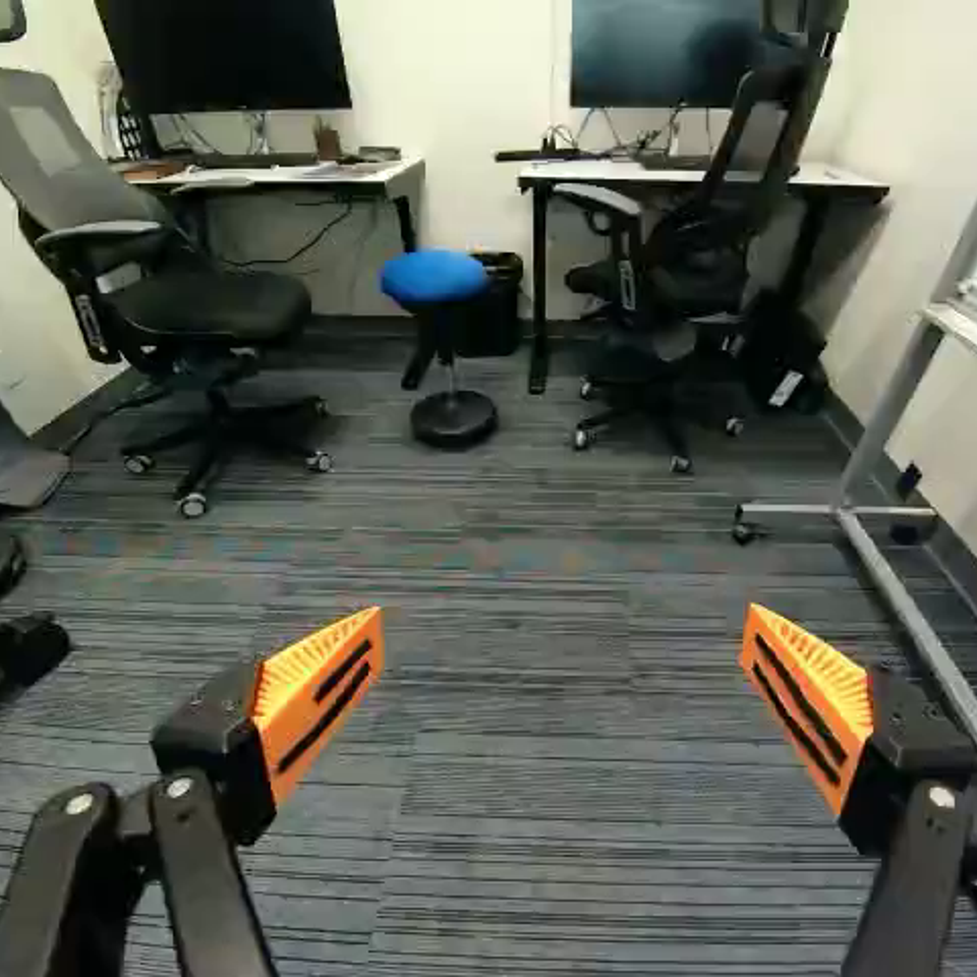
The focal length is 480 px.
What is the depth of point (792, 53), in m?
1.041
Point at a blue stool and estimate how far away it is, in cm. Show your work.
Pixel: (434, 285)
Endpoints: (432, 250), (447, 447)
Apparent size = √((447 − 432)² + (447 − 250)²) = 198 px
True size ≈ 61.2 cm
Depth = focal length × true size / apparent size = 480 × 61.2 / 198 = 148.4 cm
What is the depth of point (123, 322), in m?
1.165
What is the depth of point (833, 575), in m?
1.301
